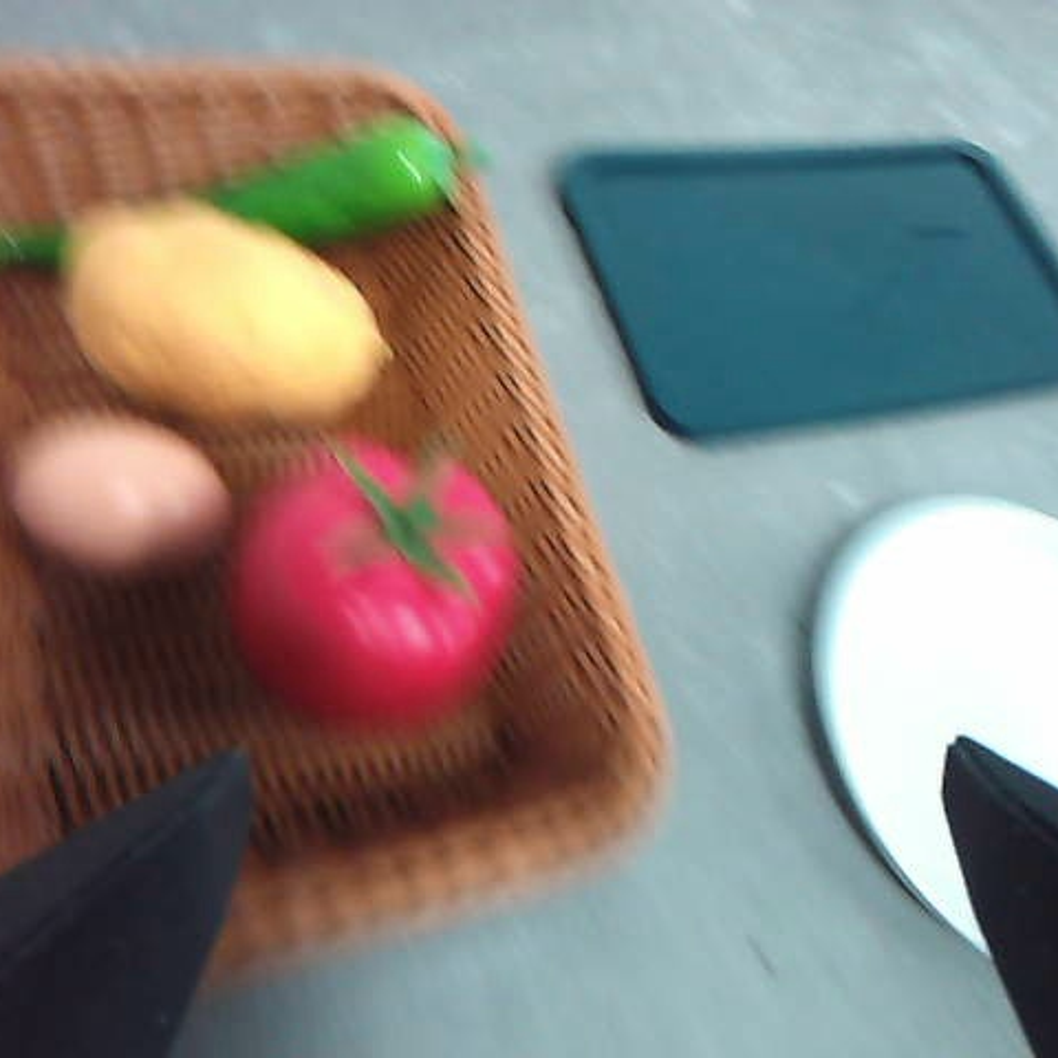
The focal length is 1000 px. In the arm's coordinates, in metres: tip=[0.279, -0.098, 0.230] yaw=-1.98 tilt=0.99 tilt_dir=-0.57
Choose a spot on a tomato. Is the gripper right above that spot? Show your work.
Tomato: at (375, 583)
Where the gripper would land: (446, 1040)
Gap right in the picture: about -0.035 m
Gap up in the picture: about 0.095 m
Picture right, in the arm's axes = (cos(yaw), sin(yaw)) = (cos(-1.98), sin(-1.98)) = (-0.398, -0.917)
Picture up, in the arm's axes = (-sin(yaw), cos(yaw)) = (0.917, -0.398)
Move = gap right * picture right + gap up * picture up = -0.035 * (-0.398, -0.917) + 0.095 * (0.917, -0.398) = (0.101, -0.006) m
Target = tip + move = (0.279, -0.098) + (0.101, -0.006) = (0.380, -0.104) m
Distance to move = sqrt(0.101^2 + (-0.006)^2) = 0.101 m
Lined up (within 0.02 m)? 0.101 >= 0.02, so no
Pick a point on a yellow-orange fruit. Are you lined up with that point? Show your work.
Yellow-orange fruit: at (221, 309)
Where the gripper would land: (446, 1040)
Gap right in the picture: about -0.092 m
Gap up in the picture: about 0.187 m
Picture right, in the arm's axes = (cos(yaw), sin(yaw)) = (cos(-1.98), sin(-1.98)) = (-0.398, -0.917)
Picture up, in the arm's axes = (-sin(yaw), cos(yaw)) = (0.917, -0.398)
Move = gap right * picture right + gap up * picture up = -0.092 * (-0.398, -0.917) + 0.187 * (0.917, -0.398) = (0.208, 0.010) m
Target = tip + move = (0.279, -0.098) + (0.208, 0.010) = (0.487, -0.088) m
Distance to move = sqrt(0.208^2 + 0.010^2) = 0.208 m
Lined up (within 0.02 m)? 0.208 >= 0.02, so no
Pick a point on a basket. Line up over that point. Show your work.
Basket: at (585, 664)
Where the gripper would land: (446, 1040)
Gap right in the picture: about 0.028 m
Gap up in the picture: about 0.093 m
Picture right, in the arm's axes = (cos(yaw), sin(yaw)) = (cos(-1.98), sin(-1.98)) = (-0.398, -0.917)
Picture up, in the arm's axes = (-sin(yaw), cos(yaw)) = (0.917, -0.398)
Move = gap right * picture right + gap up * picture up = 0.028 * (-0.398, -0.917) + 0.093 * (0.917, -0.398) = (0.074, -0.063) m
Target = tip + move = (0.279, -0.098) + (0.074, -0.063) = (0.353, -0.161) m
Distance to move = sqrt(0.074^2 + (-0.063)^2) = 0.097 m
Lined up to begin with (within 0.02 m)? 0.097 >= 0.02, so no
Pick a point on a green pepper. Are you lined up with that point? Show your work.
Green pepper: at (331, 186)
Where the gripper would land: (446, 1040)
Gap right in the picture: about -0.068 m
Gap up in the picture: about 0.256 m
Picture right, in the arm's axes = (cos(yaw), sin(yaw)) = (cos(-1.98), sin(-1.98)) = (-0.398, -0.917)
Picture up, in the arm's axes = (-sin(yaw), cos(yaw)) = (0.917, -0.398)
Move = gap right * picture right + gap up * picture up = -0.068 * (-0.398, -0.917) + 0.256 * (0.917, -0.398) = (0.262, -0.040) m
Target = tip + move = (0.279, -0.098) + (0.262, -0.040) = (0.541, -0.138) m
Distance to move = sqrt(0.262^2 + (-0.040)^2) = 0.265 m
Lined up (within 0.02 m)? 0.265 >= 0.02, so no
